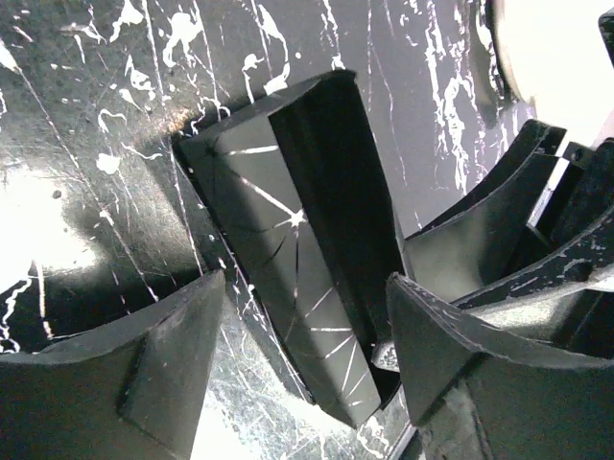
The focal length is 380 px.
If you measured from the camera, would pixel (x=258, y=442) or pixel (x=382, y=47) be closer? Pixel (x=258, y=442)
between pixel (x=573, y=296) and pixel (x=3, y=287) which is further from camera Pixel (x=573, y=296)
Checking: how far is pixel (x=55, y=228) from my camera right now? ~0.112 meters
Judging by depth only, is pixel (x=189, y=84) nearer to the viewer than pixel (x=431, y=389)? No
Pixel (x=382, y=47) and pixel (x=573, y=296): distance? ~0.164 meters
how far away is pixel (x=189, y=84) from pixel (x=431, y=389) ~0.128 meters
